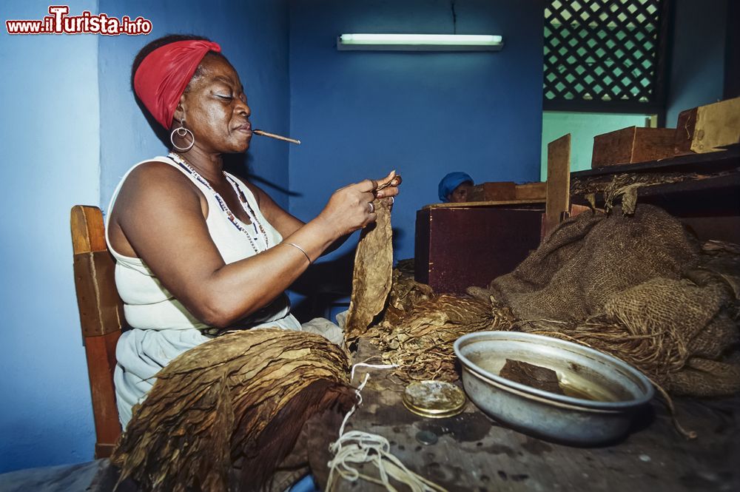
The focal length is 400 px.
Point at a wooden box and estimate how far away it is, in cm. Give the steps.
Pixel: (472, 244)
Opposite edges: (414, 259), (540, 226)
Span in the image = sqrt((540 - 414)^2 + (259 - 226)^2) = 130 px
Real span: about 49.0 cm
Distance = focal length * real span / span in the image = 400 * 49.0 / 130 = 150.8 cm
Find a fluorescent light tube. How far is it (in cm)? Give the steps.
Pixel: (419, 41)
Opposite edges: (337, 41), (502, 43)
Span in the image = sqrt((502 - 337)^2 + (43 - 41)^2) = 165 px
Real span: about 101.2 cm
Distance = focal length * real span / span in the image = 400 * 101.2 / 165 = 245.3 cm
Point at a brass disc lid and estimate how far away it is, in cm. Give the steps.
Pixel: (434, 399)
Opposite edges: (403, 396), (465, 402)
Span in the image = sqrt((465 - 403)^2 + (402 - 396)^2) = 62 px
Real span: about 12.0 cm
Distance = focal length * real span / span in the image = 400 * 12.0 / 62 = 77.4 cm
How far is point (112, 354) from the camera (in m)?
1.016
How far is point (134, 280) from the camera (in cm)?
99.8
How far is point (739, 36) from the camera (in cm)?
285.2
